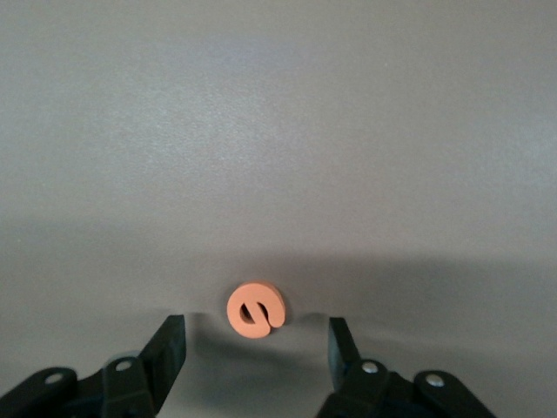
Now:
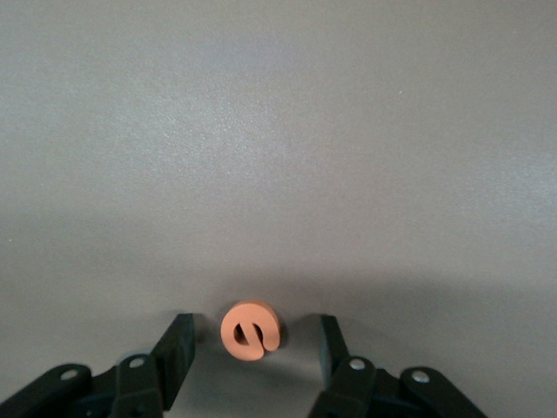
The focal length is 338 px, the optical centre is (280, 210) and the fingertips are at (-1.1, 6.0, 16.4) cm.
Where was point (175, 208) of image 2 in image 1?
[173, 197]
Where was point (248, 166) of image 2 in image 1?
[241, 151]
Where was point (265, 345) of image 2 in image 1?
[271, 322]
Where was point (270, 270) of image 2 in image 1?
[271, 250]
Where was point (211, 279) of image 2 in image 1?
[214, 263]
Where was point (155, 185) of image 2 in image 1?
[152, 177]
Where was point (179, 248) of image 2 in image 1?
[181, 236]
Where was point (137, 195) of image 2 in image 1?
[136, 187]
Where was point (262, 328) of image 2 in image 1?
[267, 306]
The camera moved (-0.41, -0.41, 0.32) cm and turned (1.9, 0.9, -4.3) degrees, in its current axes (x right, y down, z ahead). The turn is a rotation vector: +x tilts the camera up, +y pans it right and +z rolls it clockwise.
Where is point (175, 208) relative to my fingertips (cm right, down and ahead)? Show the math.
Same point in image 1: (173, 197)
Lens distortion: small
Without the rotation = (173, 197) rotated by (-1.9, -0.9, 4.3) degrees = (168, 200)
Disparity in y = 200 - 208 = -8 px, too small to triangulate
Depth by eye: about 16.2 cm
Right of the camera = (x - centre x) * depth / focal length = (175 - 280) * 16.2 / 338 = -5.0 cm
Down from the camera = (y - centre y) * depth / focal length = (208 - 210) * 16.2 / 338 = -0.1 cm
Offset = (right, down, depth) - fingertips = (-5.0, -0.1, 16.2) - (-1.1, 6.0, 16.4) = (-3.9, -6.1, -0.2) cm
If I closed now, would that point be between the fingertips? no
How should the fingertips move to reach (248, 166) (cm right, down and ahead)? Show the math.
Same point in image 1: (241, 151)
Lens distortion: small
Without the rotation = (241, 151) rotated by (-1.9, -0.9, 4.3) degrees = (240, 159)
Disparity in x = 240 - 248 = -8 px, too small to triangulate
Depth by eye: about 16.0 cm
Right of the camera = (x - centre x) * depth / focal length = (248 - 280) * 16.0 / 338 = -1.5 cm
Down from the camera = (y - centre y) * depth / focal length = (166 - 210) * 16.0 / 338 = -2.1 cm
Offset = (right, down, depth) - fingertips = (-1.5, -2.1, 16.0) - (-1.1, 6.0, 16.4) = (-0.4, -8.1, -0.4) cm
If I closed now, would that point be between the fingertips? no
